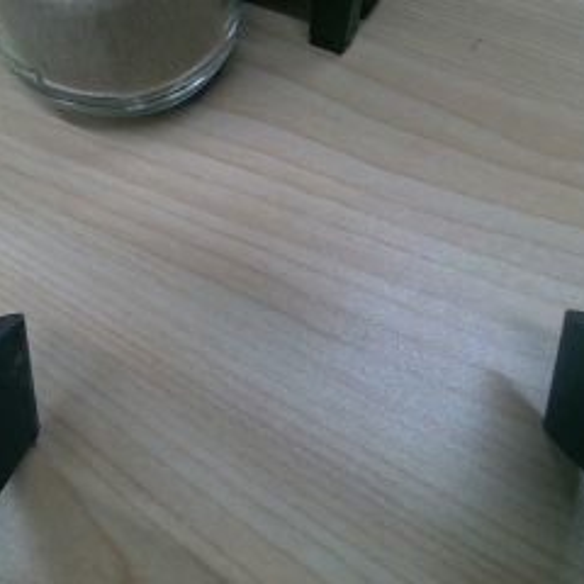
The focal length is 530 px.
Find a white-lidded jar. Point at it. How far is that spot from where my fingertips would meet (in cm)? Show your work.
Where the fingertips would meet: pixel (279, 322), depth ≈ 11.2 cm
White-lidded jar: pixel (115, 57), depth ≈ 10.7 cm
Ahead = object depth - fingertip depth = 10.7 - 11.2 = -0.5 cm
Right of the fingertips ≈ -3.4 cm
Down from the fingertips ≈ -5.4 cm
Total distance = sqrt(ahead^2 + right^2 + down^2) = sqrt((-0.5)^2 + (-3.4)^2 + (-5.4)^2) = 6.4 cm
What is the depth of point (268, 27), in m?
0.146
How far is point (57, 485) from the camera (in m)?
0.092
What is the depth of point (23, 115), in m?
0.132
